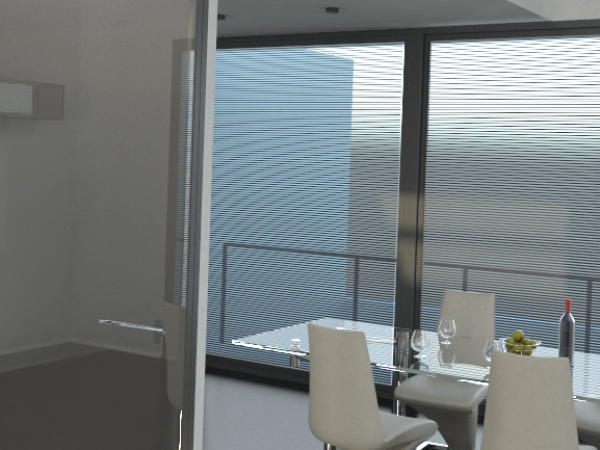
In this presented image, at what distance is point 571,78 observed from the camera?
593 cm

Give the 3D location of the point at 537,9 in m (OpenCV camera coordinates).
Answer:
(1.51, -1.37, 5.72)

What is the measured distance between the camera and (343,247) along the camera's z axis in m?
6.96

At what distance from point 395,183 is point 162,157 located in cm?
367

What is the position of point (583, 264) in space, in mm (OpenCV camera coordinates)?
(1856, 260, 5946)

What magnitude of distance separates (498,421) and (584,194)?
8.31 ft

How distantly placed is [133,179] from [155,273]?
34 centimetres

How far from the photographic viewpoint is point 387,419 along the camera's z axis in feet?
14.8

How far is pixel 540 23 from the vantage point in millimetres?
6009

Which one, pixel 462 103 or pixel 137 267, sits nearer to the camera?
pixel 137 267

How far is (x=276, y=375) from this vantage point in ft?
24.1

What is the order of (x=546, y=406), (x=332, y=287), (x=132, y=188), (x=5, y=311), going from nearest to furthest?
(x=5, y=311)
(x=132, y=188)
(x=546, y=406)
(x=332, y=287)

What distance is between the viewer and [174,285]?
3.29m

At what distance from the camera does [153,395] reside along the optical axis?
3.25 metres

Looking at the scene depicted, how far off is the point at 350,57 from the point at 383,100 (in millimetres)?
427

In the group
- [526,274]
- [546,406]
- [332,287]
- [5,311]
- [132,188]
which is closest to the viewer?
[5,311]

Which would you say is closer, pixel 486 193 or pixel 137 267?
pixel 137 267

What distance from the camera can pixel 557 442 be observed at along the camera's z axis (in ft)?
12.2

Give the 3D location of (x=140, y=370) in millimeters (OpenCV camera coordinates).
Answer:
(-533, 488, 3185)

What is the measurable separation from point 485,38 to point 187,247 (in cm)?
364

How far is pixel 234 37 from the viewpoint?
7442 mm

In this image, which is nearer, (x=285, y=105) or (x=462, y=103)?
(x=462, y=103)

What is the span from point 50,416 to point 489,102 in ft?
13.7
